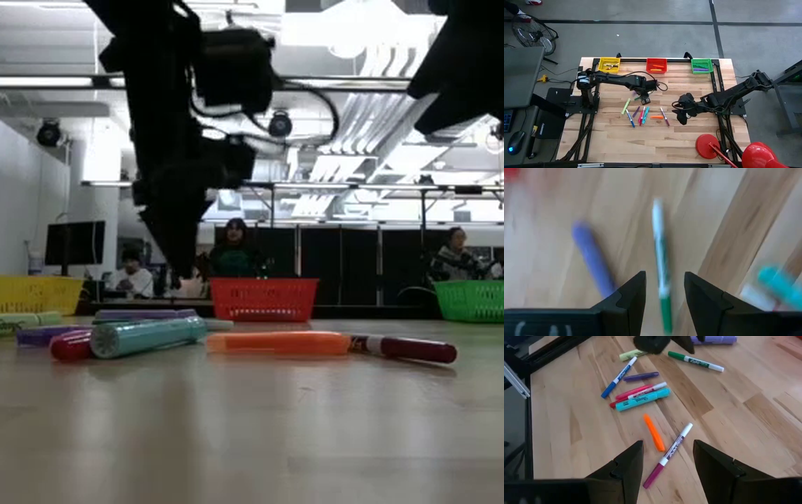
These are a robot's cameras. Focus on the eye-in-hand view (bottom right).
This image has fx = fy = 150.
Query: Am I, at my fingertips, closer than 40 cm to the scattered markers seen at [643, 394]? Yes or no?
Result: Yes.
